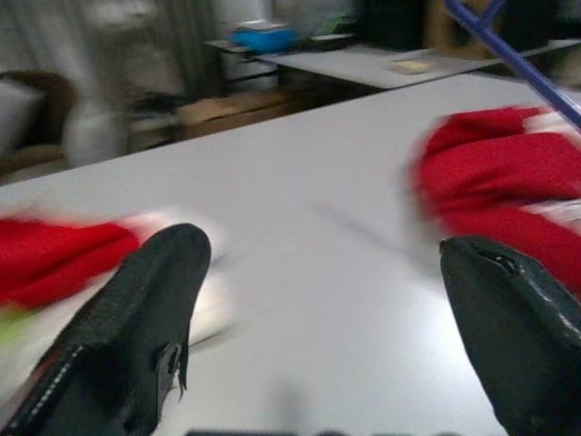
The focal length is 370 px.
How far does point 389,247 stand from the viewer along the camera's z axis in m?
0.364

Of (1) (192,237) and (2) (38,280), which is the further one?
(2) (38,280)

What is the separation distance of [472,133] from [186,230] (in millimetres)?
449

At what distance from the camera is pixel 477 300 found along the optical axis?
0.082 meters

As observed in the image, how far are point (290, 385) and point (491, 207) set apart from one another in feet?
0.775

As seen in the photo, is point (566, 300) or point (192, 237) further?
point (192, 237)

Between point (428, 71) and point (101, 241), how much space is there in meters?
0.897

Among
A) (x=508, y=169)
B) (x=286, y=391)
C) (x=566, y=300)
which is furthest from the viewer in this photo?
(x=508, y=169)

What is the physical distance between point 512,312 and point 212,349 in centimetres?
25.3

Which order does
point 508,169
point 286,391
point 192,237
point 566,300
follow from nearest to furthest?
point 566,300 → point 192,237 → point 286,391 → point 508,169

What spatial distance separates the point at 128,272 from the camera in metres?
0.070

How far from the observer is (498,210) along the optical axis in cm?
32.9

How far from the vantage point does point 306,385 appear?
0.253 m

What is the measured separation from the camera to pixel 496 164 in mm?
377

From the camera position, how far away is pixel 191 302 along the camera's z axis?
8.9 centimetres

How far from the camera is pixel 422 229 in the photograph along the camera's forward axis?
38.3 centimetres

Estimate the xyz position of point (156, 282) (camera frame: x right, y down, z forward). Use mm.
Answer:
(-25, 12, 69)

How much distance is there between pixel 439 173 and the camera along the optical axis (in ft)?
1.220

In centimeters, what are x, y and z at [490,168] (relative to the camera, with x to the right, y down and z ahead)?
(19.9, -5.1, 37.0)

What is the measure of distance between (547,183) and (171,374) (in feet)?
1.306

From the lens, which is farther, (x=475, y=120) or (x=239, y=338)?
(x=475, y=120)

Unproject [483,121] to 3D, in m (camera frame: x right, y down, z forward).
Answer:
(0.233, -0.119, 0.450)

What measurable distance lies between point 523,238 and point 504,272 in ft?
0.854
